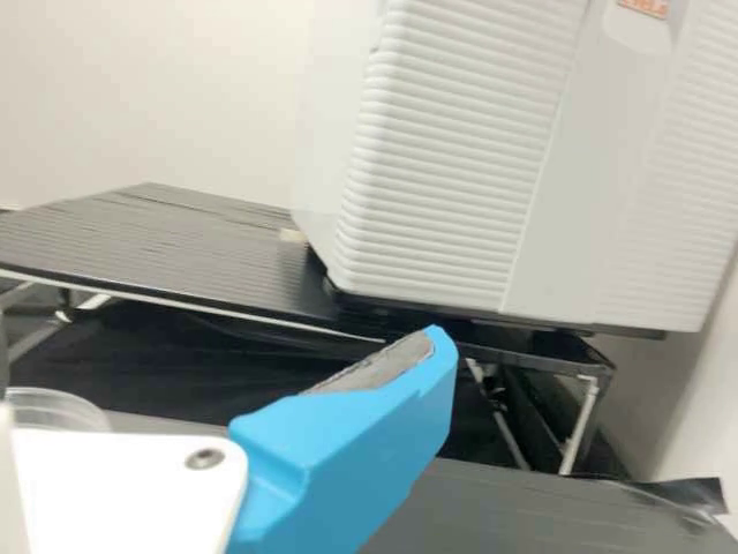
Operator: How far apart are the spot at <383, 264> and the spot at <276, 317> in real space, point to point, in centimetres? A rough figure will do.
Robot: Straight line: 12 cm.
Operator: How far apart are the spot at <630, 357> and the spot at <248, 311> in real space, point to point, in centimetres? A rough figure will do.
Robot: Straight line: 41 cm.
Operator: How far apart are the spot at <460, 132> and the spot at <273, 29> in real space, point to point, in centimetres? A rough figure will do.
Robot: Straight line: 75 cm.
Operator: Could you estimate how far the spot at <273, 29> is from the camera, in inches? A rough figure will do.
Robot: I'd estimate 38 in.
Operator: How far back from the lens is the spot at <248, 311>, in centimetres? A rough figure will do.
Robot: 43 cm or so.
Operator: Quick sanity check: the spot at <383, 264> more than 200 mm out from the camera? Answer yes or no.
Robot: Yes.
